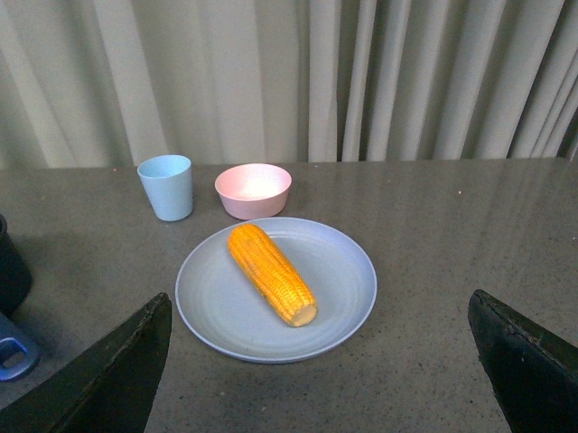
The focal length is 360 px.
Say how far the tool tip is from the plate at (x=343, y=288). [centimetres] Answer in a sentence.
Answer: The Euclidean distance from the gripper fingertips to the plate at (x=343, y=288) is 32.8 cm.
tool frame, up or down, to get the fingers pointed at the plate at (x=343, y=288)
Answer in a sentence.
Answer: In the gripper frame, the vertical direction toward the plate at (x=343, y=288) is down.
